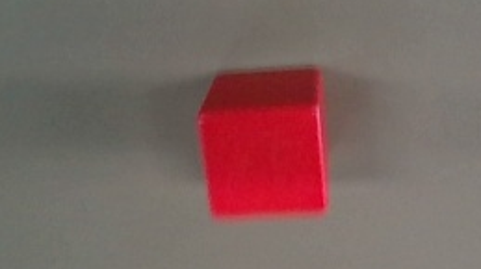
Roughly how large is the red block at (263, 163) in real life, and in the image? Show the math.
True span ≈ 6.3 cm
Edges: (259, 71), (266, 216)
Span in the image = √((266 − 259)² + (216 − 71)²) = 145 px
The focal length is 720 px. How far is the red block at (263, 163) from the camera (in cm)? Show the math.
Depth = focal length × true span / span in the image = 720 × 6.3 / 145 = 31.3 cm
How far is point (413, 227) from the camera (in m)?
0.355
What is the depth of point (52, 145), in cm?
34.3
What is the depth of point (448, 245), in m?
0.358
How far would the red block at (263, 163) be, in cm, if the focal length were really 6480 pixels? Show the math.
Depth = focal length × true span / span in the image = 6480 × 6.3 / 145 = 281.5 cm
